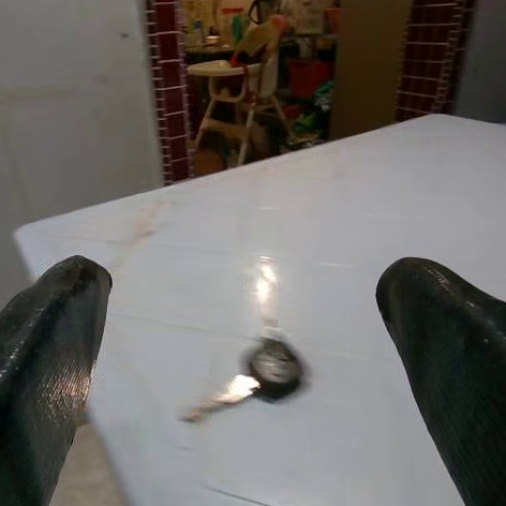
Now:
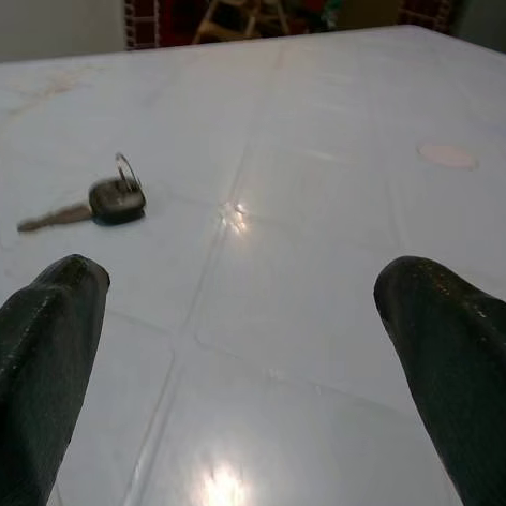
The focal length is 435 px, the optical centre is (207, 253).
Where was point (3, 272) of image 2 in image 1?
[199, 486]
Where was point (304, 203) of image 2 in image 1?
hidden
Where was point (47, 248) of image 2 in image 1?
[230, 443]
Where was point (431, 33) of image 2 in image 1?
[452, 117]
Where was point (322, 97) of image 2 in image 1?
[401, 206]
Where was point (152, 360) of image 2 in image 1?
out of view
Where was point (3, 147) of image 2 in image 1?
[122, 312]
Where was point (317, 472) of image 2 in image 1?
out of view
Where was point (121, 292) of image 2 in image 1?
[341, 497]
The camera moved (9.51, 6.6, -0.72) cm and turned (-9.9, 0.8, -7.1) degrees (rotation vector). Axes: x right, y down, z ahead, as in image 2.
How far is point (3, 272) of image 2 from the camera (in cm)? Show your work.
Match in image 1: (199, 486)
Lens distortion: small
Without the rotation = (199, 486) rotated by (9.9, -0.8, 7.1) degrees = (171, 394)
Disparity in x = 171 - 3 = 168 px
Pixels from centre = 171 - 207 = -36 px
Depth = (focal length * move right - pixels from centre * move ahead) / disparity = (435 * 9.51 - (-36) * (-0.72)) / 168 = (4136.85 - 25.92) / 168 = 4110.93 / 168 = 24.5 cm
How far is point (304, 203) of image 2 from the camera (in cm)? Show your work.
Match in image 1: hidden, so can't triangulate
Depth: about 31.2 cm
